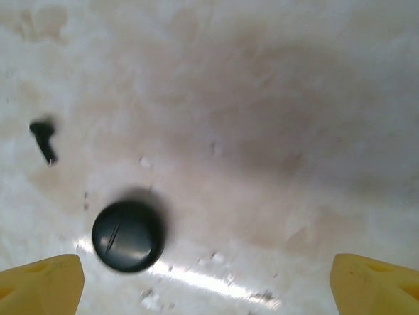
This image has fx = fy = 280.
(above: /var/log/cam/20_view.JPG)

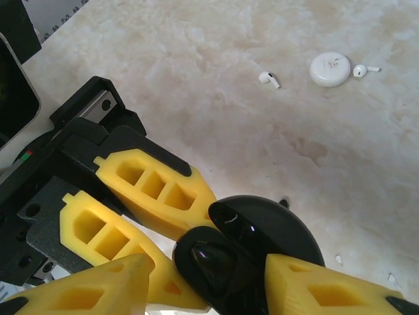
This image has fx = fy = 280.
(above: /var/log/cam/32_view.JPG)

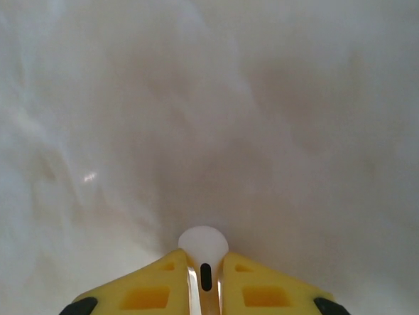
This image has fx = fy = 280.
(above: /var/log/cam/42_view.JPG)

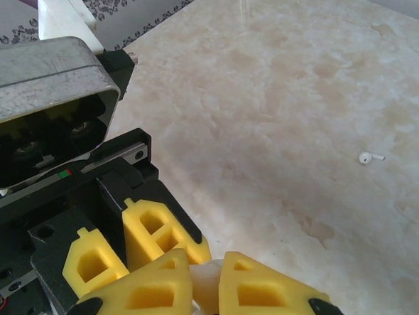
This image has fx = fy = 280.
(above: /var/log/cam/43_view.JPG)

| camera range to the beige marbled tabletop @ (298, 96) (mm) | 461 |
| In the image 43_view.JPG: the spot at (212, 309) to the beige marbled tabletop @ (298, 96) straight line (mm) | 425 |
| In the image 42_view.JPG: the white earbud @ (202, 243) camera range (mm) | 91 |
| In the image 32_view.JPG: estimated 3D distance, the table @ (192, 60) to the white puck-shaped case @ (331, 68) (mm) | 203 |
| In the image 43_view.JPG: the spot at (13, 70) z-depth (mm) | 73 |
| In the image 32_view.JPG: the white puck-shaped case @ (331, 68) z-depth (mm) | 358 |
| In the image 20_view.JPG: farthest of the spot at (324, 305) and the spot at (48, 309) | spot at (324, 305) |
